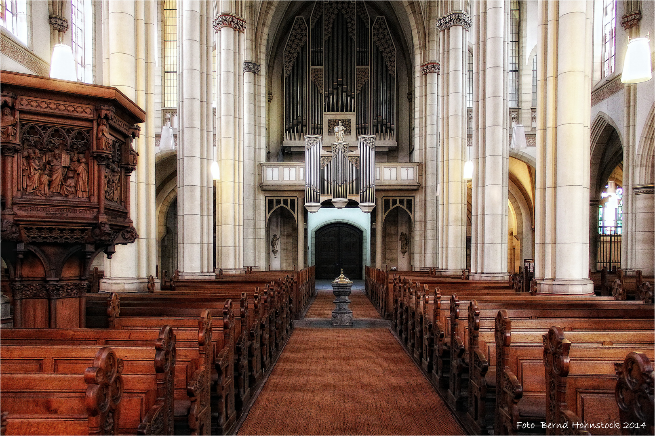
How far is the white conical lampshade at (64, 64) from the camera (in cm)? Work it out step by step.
Edge pixels: (62, 43), (62, 79)
True size ~ 32.3 cm
Apparent size = 79 - 43 = 36 px
Focal length ~ 510 px
Distance = focal length * true size / apparent size = 510 * 32.3 / 36 = 457.6 cm
